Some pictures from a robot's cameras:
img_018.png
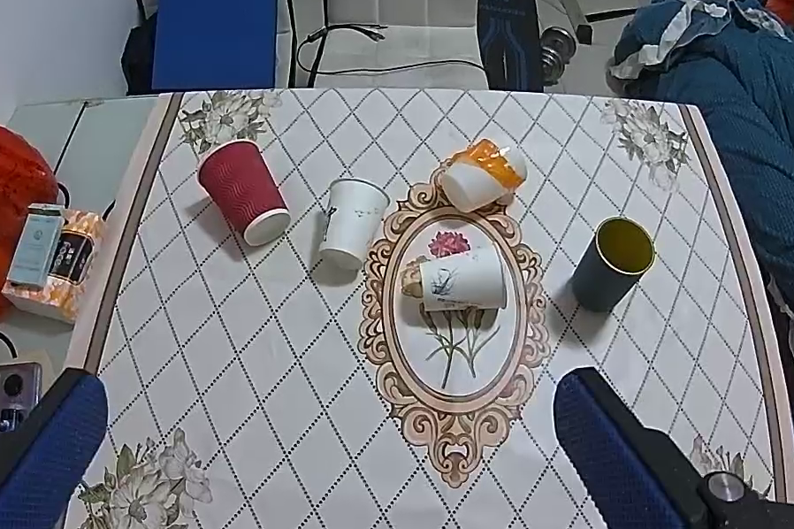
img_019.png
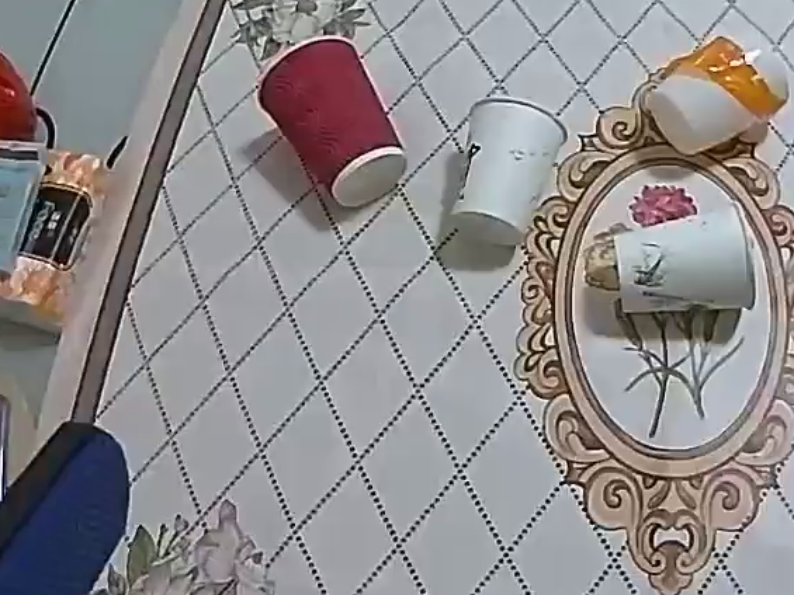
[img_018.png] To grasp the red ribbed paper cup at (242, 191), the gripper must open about 7 centimetres.
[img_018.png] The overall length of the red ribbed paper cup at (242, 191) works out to 13 centimetres.
